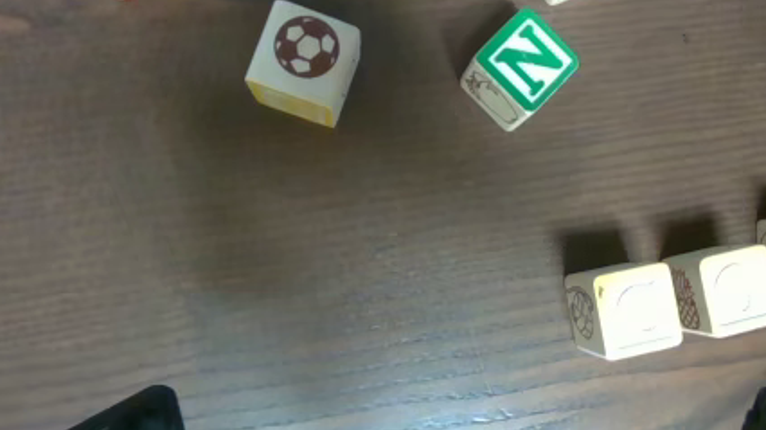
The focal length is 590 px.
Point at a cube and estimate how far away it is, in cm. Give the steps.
Pixel: (524, 63)
Opposite edges: (481, 107), (555, 33)
Span in the image = √((555 − 481)² + (107 − 33)²) = 105 px
True span ≈ 3.9 cm
Depth = focal length × true span ÷ span in the image = 590 × 3.9 ÷ 105 = 21.9 cm
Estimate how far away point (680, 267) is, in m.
0.224
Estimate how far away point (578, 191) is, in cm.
23.8
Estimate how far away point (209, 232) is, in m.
0.212
